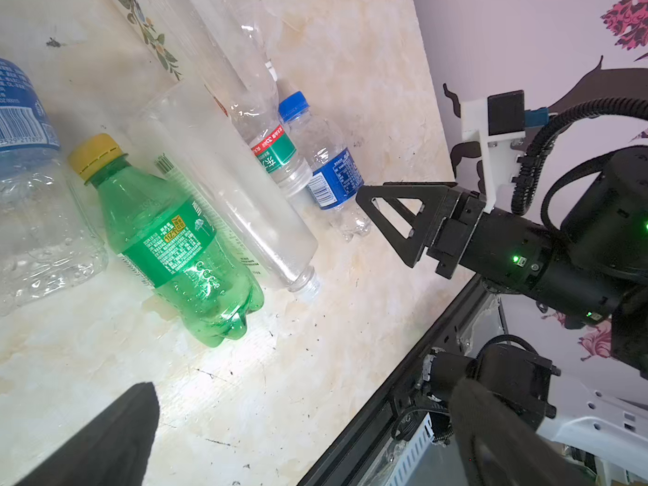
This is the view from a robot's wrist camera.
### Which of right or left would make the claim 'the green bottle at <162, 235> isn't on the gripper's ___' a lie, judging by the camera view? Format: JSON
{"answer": "left"}

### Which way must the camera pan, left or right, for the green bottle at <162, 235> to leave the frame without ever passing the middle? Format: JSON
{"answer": "right"}

